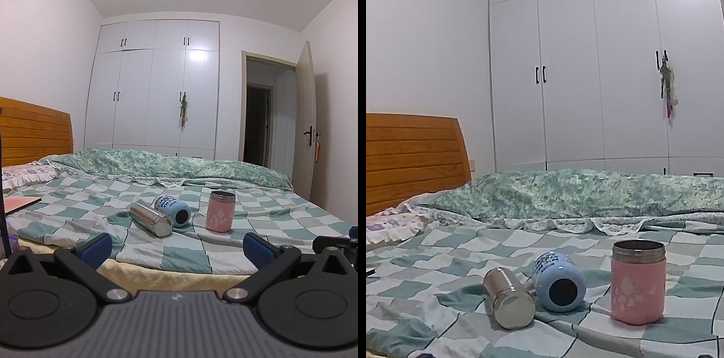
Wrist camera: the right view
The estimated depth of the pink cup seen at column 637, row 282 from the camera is 0.510 m.
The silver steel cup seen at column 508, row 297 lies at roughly 0.538 m from the camera.
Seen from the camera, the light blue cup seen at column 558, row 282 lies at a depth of 0.581 m.
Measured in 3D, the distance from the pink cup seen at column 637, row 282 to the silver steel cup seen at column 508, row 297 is 0.187 m.
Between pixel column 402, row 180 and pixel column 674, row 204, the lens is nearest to pixel column 674, row 204.
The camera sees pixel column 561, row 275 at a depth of 0.583 m.
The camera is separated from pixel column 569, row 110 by 2.627 m.
